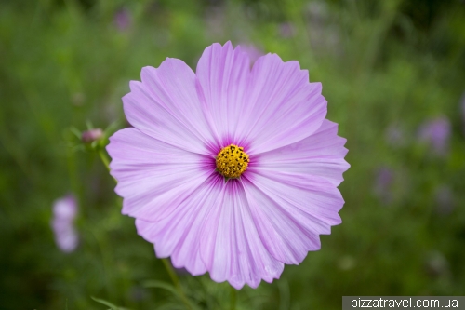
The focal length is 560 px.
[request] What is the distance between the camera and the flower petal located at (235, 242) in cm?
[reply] 17.2 cm or so.
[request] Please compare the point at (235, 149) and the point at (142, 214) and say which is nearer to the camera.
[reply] The point at (142, 214), I think.
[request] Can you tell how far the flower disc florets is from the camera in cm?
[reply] About 18.5 cm.
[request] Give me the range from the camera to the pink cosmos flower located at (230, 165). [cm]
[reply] The camera is 18.4 cm from the pink cosmos flower located at (230, 165).
